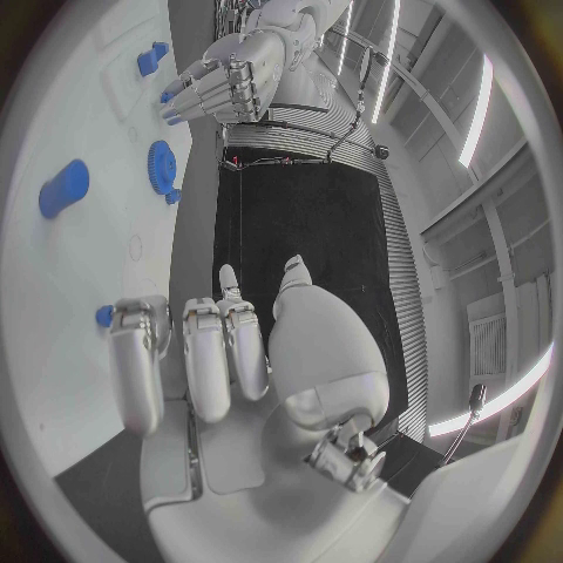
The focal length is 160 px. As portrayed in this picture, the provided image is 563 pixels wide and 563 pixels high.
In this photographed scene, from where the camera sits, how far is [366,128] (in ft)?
5.35

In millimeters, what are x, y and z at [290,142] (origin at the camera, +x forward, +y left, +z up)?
(1067, -111, 880)

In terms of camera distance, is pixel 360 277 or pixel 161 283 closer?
pixel 161 283

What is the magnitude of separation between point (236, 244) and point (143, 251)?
873 millimetres

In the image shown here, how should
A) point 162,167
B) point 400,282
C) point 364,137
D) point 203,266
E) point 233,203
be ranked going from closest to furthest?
point 162,167 < point 203,266 < point 233,203 < point 400,282 < point 364,137

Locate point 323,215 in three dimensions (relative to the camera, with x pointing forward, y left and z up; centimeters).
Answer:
(110.0, -34.6, 39.1)

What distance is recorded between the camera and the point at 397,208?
1.43 m

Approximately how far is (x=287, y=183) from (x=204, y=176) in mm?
764

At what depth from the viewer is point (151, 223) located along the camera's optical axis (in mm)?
169

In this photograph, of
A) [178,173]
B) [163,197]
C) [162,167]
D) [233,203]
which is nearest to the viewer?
[162,167]

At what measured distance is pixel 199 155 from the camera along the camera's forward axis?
0.36m

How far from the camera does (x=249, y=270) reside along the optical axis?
1.02 metres

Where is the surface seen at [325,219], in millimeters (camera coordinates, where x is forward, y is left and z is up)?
(1102, -364, 364)

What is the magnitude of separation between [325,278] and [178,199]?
100.5cm

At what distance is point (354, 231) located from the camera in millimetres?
1143

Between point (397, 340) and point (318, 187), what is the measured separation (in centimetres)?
121.8

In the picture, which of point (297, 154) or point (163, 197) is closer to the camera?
point (163, 197)

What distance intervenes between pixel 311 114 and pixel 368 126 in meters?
1.08

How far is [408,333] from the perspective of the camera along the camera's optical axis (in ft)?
3.82

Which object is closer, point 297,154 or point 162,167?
point 162,167

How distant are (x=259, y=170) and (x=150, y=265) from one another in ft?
3.54

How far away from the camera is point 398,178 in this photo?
5.103 feet

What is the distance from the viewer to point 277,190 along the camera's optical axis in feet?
3.47
